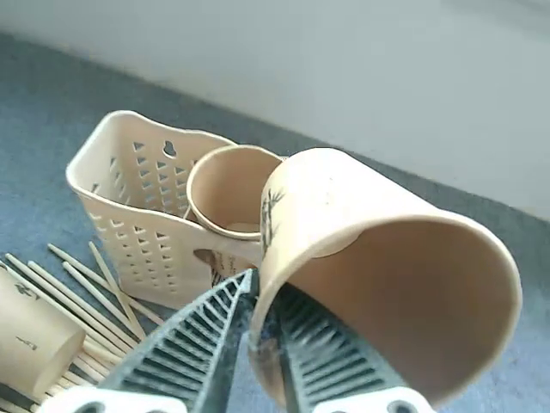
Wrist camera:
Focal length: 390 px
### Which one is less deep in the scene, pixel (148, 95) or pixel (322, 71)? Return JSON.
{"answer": "pixel (322, 71)"}

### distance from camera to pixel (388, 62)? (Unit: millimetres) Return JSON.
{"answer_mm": 413}

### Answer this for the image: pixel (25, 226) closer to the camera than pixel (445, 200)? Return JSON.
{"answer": true}

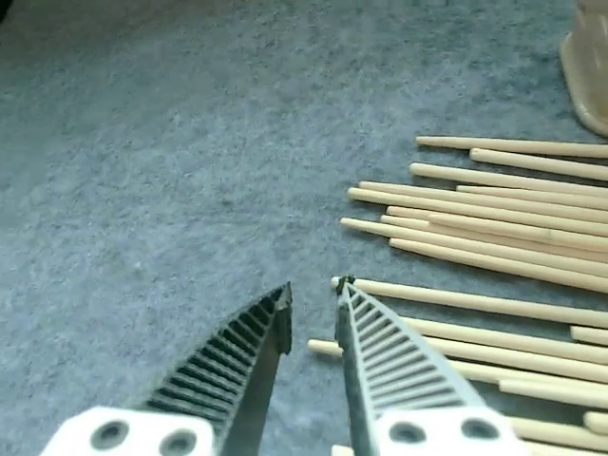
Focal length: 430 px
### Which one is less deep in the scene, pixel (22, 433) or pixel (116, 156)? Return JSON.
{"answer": "pixel (22, 433)"}

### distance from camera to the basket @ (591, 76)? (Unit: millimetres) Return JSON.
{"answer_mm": 188}

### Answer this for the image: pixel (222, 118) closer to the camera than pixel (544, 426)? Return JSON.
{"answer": false}

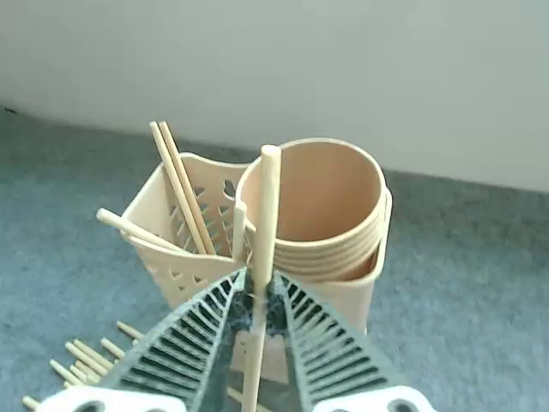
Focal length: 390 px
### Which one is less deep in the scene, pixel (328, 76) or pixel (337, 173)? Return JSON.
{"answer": "pixel (337, 173)"}

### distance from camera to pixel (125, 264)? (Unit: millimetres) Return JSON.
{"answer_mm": 403}

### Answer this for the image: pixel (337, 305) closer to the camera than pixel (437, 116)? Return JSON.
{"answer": true}

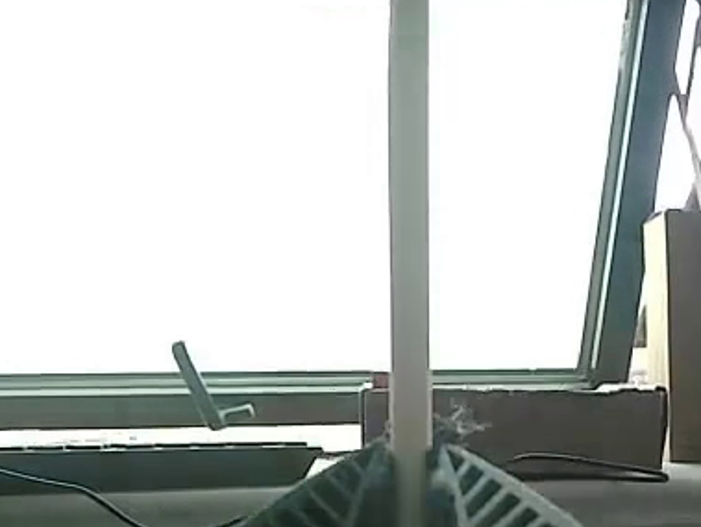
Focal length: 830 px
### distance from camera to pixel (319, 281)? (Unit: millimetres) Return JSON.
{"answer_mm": 871}

